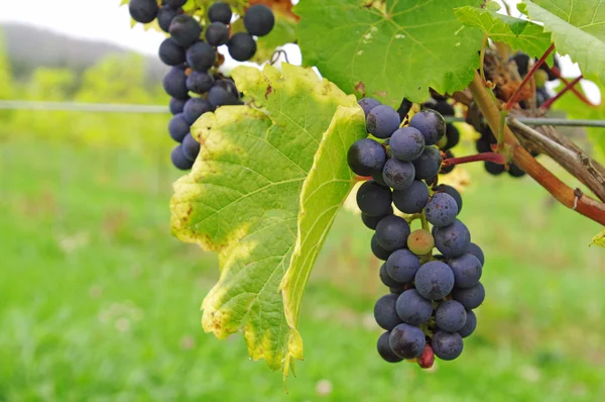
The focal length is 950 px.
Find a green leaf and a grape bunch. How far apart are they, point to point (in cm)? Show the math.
Green leaf: at (267, 201), depth: about 38.6 cm
Grape bunch: at (407, 252), depth: about 37.3 cm
Difference in the image plane: about 5.9 cm
Depth difference = 38.6 - 37.3 = 1.3 cm
Total distance = sqrt(difference in the image plane^2 + depth difference^2) = sqrt(5.9^2 + 1.3^2) = 6.0 cm
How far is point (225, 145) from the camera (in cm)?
38.0
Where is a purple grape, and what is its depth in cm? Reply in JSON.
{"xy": [434, 280], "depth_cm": 36.4}
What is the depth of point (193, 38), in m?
0.437
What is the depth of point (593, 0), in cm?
36.3
